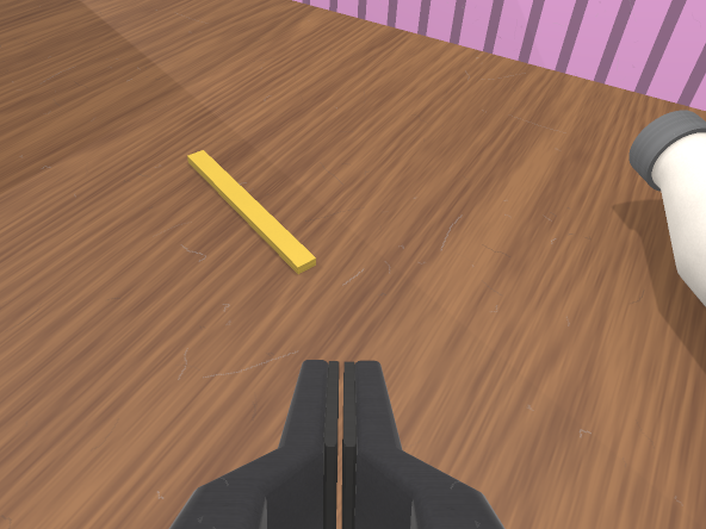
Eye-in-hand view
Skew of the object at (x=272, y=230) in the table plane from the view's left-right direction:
51 degrees
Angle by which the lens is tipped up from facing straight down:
45 degrees
